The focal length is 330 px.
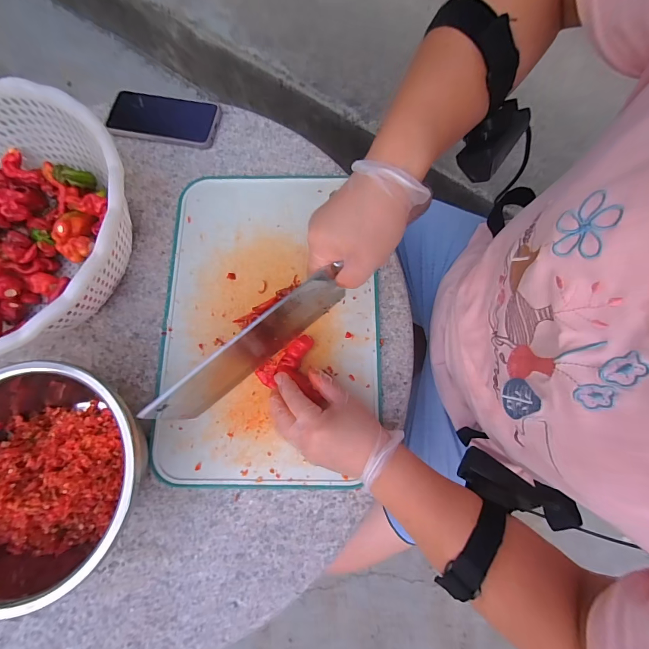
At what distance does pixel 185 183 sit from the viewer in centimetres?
48.2

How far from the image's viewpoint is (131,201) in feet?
1.567

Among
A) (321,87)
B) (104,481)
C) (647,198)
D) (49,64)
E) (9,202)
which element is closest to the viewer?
(647,198)

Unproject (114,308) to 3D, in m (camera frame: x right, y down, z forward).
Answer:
(-0.276, -0.021, 0.439)

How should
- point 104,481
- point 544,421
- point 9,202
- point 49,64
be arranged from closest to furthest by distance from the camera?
point 544,421 → point 104,481 → point 9,202 → point 49,64

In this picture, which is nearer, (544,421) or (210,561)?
(544,421)

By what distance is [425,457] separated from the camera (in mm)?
458

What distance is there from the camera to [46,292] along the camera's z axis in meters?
0.425

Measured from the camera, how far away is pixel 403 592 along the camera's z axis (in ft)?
2.944

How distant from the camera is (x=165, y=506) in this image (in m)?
0.382

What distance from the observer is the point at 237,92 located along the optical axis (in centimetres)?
112.8

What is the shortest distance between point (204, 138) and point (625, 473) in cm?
58.7

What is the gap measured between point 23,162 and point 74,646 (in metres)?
0.591

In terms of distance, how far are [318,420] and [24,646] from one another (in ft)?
1.299

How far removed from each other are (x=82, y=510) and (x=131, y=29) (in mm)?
1599

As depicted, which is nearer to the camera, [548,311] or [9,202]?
[548,311]

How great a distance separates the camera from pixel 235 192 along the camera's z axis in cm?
47.0

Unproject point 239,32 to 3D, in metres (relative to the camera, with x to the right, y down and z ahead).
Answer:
(-0.256, -0.876, 1.004)

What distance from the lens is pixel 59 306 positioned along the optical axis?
324 millimetres

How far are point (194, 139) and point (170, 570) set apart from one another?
560 millimetres

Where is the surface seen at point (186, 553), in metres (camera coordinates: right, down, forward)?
(-0.153, 0.254, 0.371)

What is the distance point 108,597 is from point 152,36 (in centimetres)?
158.7

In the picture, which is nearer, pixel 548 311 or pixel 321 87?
pixel 548 311
